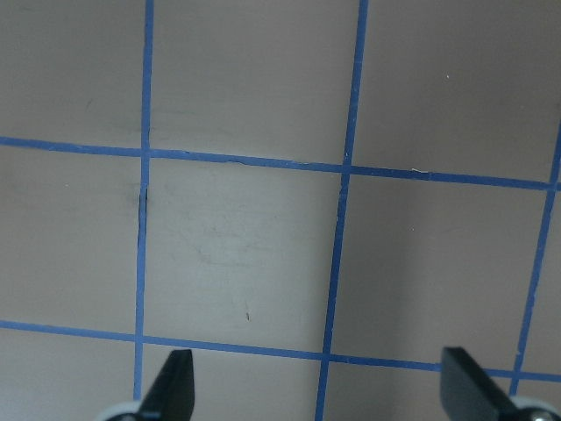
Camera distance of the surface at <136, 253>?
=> about 19.8 inches
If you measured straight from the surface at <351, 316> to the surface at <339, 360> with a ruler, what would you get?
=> about 2.4 inches
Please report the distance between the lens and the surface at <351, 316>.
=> about 19.9 inches
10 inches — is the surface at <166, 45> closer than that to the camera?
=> no
